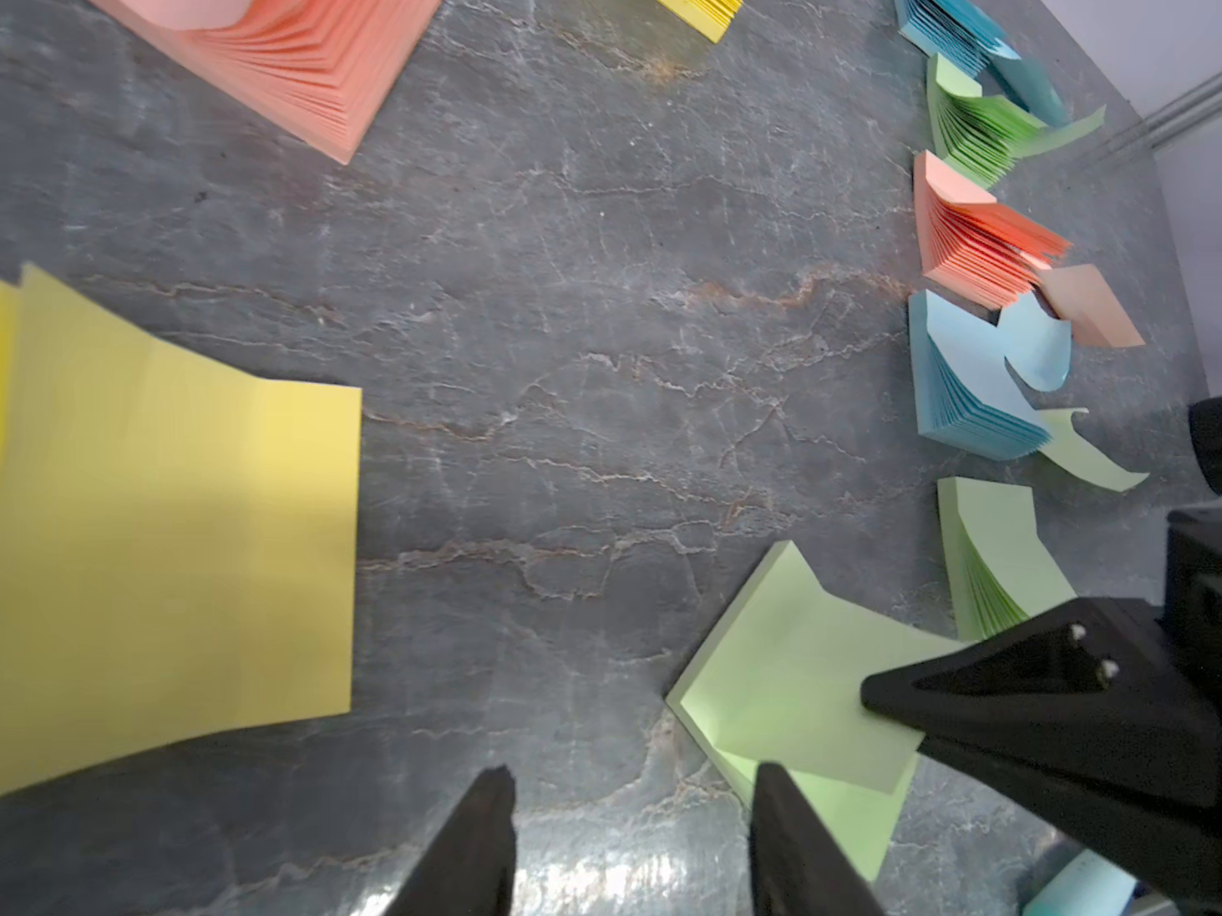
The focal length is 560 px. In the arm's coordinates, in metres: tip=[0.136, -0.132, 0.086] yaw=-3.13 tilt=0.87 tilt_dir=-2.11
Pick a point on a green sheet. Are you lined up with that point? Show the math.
Green sheet: at (743, 696)
Spot straight below the gripper: (479, 731)
Offset right in the picture ≈ 0.084 m
Offset up in the picture ≈ 0.006 m
Picture right, in the arm's axes = (cos(yaw), sin(yaw)) = (cos(-3.13), sin(-3.13)) = (-1.000, -0.012)
Picture up, in the arm's axes = (-sin(yaw), cos(yaw)) = (0.012, -1.000)
Move = offset right × picture right + offset up × picture up = 0.084 × (-1.000, -0.012) + 0.006 × (0.012, -1.000) = (-0.084, -0.007) m
New position = tip + move = (0.136, -0.132) + (-0.084, -0.007) = (0.052, -0.139) m
Length of the move = √((-0.084)² + (-0.007)²) = 0.084 m
Lined up (within 0.02 m)? 0.084 ≥ 0.02, so no
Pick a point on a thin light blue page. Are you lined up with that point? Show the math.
Thin light blue page: at (1033, 334)
Spot straight below the gripper: (479, 731)
Offset right in the picture ≈ 0.369 m
Offset up in the picture ≈ 0.208 m
Picture right, in the arm's axes = (cos(yaw), sin(yaw)) = (cos(-3.13), sin(-3.13)) = (-1.000, -0.012)
Picture up, in the arm's axes = (-sin(yaw), cos(yaw)) = (0.012, -1.000)
Move = offset right × picture right + offset up × picture up = 0.369 × (-1.000, -0.012) + 0.208 × (0.012, -1.000) = (-0.367, -0.212) m
New position = tip + move = (0.136, -0.132) + (-0.367, -0.212) = (-0.231, -0.344) m
Length of the move = √((-0.367)² + (-0.212)²) = 0.424 m
Lined up (within 0.02 m)? 0.424 ≥ 0.02, so no
